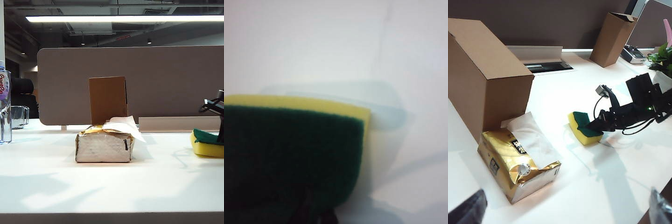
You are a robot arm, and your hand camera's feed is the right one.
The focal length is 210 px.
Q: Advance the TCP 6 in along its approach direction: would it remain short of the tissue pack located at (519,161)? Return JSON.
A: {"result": true}
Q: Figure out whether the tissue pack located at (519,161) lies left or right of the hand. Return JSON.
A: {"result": "left"}
